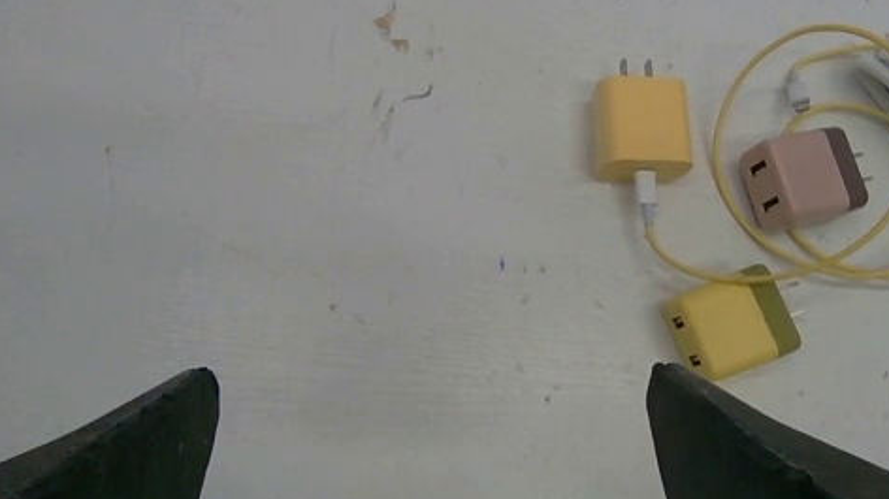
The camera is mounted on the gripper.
**Question:** Pulling a blind down over this picture from the top, which disappears first: the brown-pink charger at pixel [807, 177] or the yellow charger at pixel [733, 322]?
**Answer:** the brown-pink charger

**Question:** Would nudging the orange charger at pixel [643, 130] a little to the left in the camera's view make the gap between the orange charger at pixel [643, 130] and the gripper smaller or larger?
**Answer:** smaller

**Question:** Scanning the image left to right, which of the brown-pink charger at pixel [807, 177] or the orange charger at pixel [643, 130] would the arm reach last?
**Answer:** the brown-pink charger

**Question:** To blur out the brown-pink charger at pixel [807, 177] for privacy, which half of the image should I blur, left or right?
**Answer:** right

